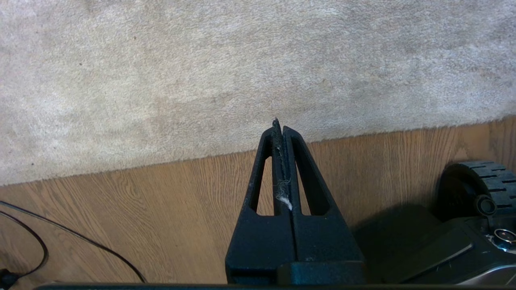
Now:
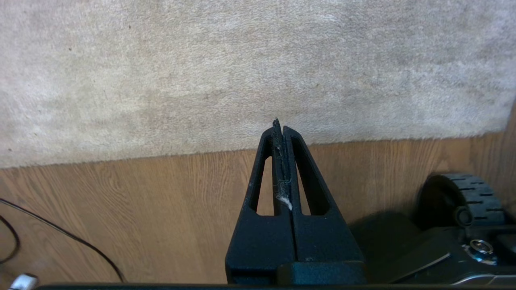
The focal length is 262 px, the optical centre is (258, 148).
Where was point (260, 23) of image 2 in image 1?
[262, 23]
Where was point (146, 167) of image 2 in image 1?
[161, 173]
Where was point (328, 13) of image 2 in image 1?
[329, 6]
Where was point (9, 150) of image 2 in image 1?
[32, 164]
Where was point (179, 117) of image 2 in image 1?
[189, 122]
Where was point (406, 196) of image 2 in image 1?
[423, 187]
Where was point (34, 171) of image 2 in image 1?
[56, 183]
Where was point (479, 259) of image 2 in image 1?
[504, 249]
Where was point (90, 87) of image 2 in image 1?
[101, 99]
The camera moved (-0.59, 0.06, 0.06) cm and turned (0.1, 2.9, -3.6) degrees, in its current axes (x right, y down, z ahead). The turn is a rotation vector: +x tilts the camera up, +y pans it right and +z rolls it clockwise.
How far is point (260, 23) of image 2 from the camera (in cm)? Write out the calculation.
In image 1: (262, 23)
Lens distortion: small
Without the rotation = (262, 23) rotated by (-0.1, -2.9, 3.6) degrees = (257, 24)
Shift in x = 257 - 260 = -3 px, too small to triangulate
Depth: about 40.5 cm
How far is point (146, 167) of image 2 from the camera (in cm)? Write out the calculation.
In image 1: (161, 173)
Lens distortion: small
Without the rotation = (161, 173) rotated by (-0.1, -2.9, 3.6) degrees = (144, 167)
Shift in x = 144 - 146 = -2 px, too small to triangulate
Depth: about 54.1 cm
